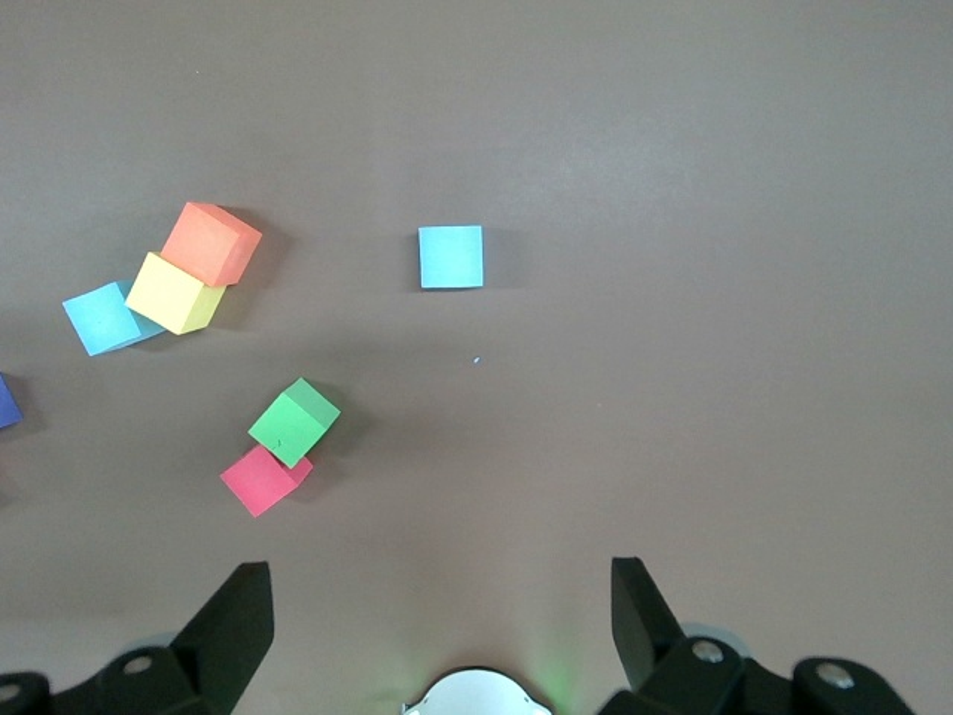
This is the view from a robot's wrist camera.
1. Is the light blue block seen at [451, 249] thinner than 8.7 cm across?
Yes
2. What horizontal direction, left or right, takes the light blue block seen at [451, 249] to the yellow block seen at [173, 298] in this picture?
left
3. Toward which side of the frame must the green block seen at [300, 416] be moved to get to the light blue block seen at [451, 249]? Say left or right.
right
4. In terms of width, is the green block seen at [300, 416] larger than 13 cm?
No
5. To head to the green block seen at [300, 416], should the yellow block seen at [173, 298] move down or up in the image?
down
